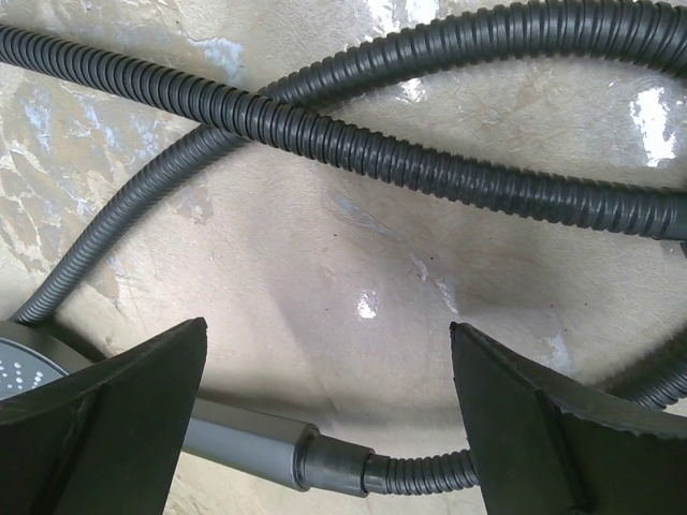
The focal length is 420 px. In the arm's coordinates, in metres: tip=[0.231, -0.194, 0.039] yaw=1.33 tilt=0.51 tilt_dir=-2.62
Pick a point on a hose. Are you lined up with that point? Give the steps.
Hose: at (640, 32)
Where the gripper would land: (353, 293)
Error right in the image ≈ 0.074 m
Error up in the image ≈ 0.093 m
Image right, in the arm's axes = (cos(yaw), sin(yaw)) = (cos(1.33), sin(1.33)) = (0.238, 0.971)
Image up, in the arm's axes = (-sin(yaw), cos(yaw)) = (-0.971, 0.238)
Move = error right · image right + error up · image up = 0.074 · (0.238, 0.971) + 0.093 · (-0.971, 0.238) = (-0.073, 0.094) m
New position = tip + move = (0.231, -0.194) + (-0.073, 0.094) = (0.158, -0.100) m
Length of the move = √((-0.073)² + 0.094²) = 0.119 m
Lined up (within 0.02 m)? 0.119 ≥ 0.02, so no
